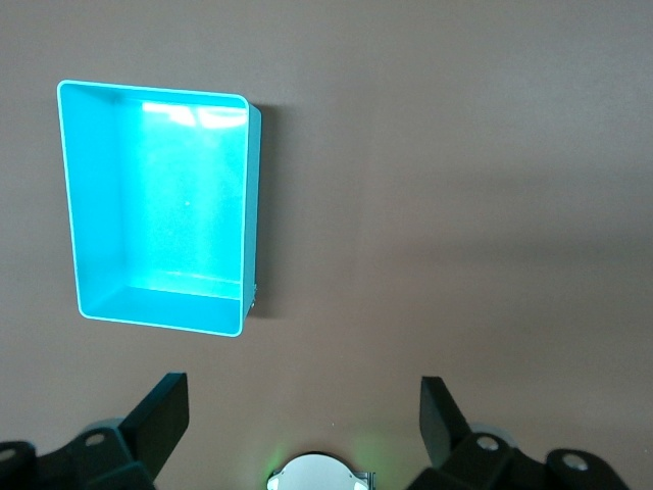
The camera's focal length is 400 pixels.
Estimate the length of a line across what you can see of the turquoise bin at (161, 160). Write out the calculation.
True size ≈ 25.1 cm
Edges: (68, 205), (256, 212)
Size in pixels = √((256 - 68)² + (212 - 205)²) = 188 px
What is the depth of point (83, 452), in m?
0.100
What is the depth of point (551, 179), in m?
0.563
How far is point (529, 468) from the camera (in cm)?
10.2
